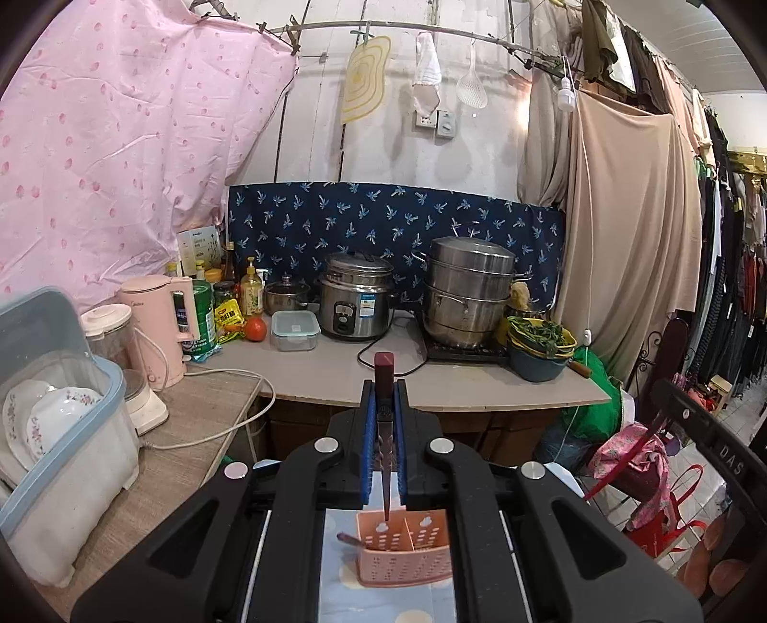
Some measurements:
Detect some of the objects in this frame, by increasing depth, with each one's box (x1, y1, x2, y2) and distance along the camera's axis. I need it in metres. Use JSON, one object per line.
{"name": "pink plastic utensil holder", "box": [357, 510, 452, 588], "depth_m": 0.345}
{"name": "pink electric kettle", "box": [119, 275, 199, 389], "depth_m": 0.482}
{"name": "green can", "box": [173, 279, 217, 357], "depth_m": 0.689}
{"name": "stainless steel steamer pot", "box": [413, 237, 517, 348], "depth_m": 0.830}
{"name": "yellow vegetable basket", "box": [507, 317, 577, 359], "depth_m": 0.838}
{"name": "clear plastic container", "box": [270, 310, 320, 351], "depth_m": 0.856}
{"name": "red tomato", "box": [244, 316, 267, 342], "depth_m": 0.879}
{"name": "silver rice cooker", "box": [318, 251, 394, 340], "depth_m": 0.910}

